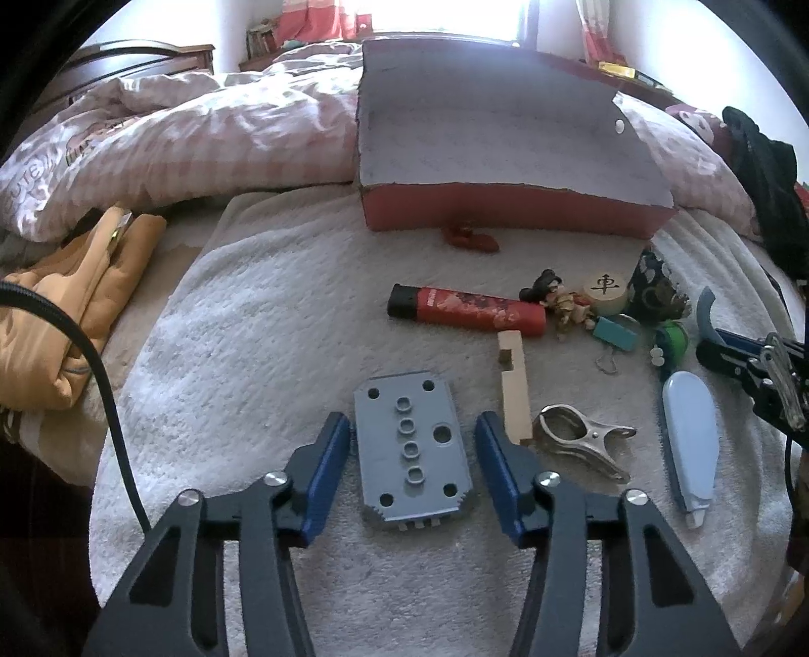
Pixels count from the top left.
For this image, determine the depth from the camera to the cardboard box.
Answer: ~0.255m.
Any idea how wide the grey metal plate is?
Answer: ~0.040m.
